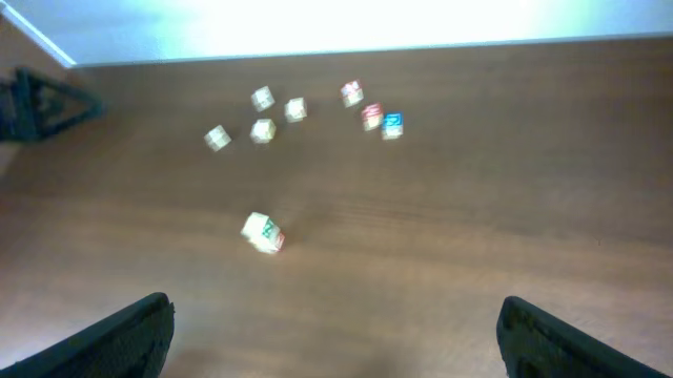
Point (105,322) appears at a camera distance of 73 mm.
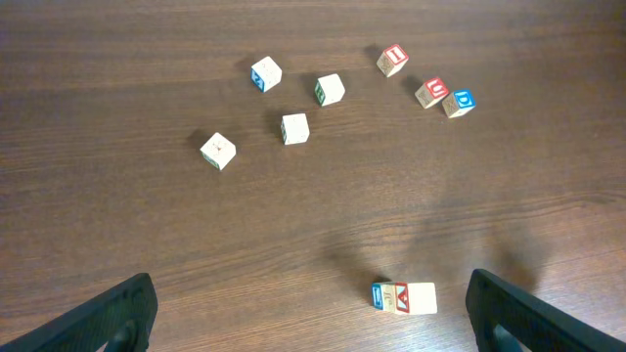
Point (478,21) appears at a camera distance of 579 mm.
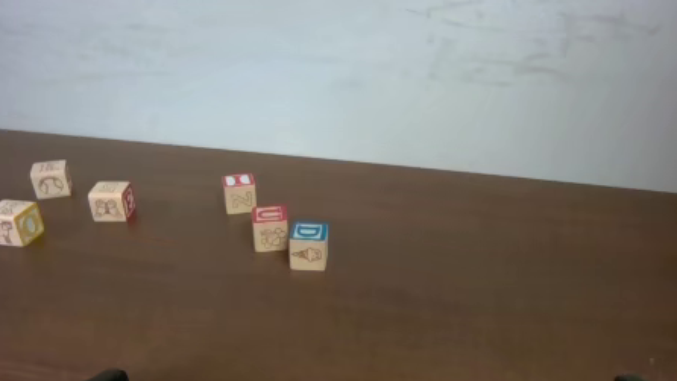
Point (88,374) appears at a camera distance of 317 mm.
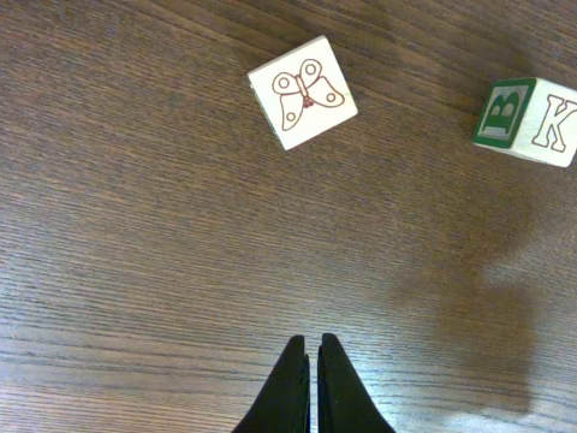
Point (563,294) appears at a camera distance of 213 mm.
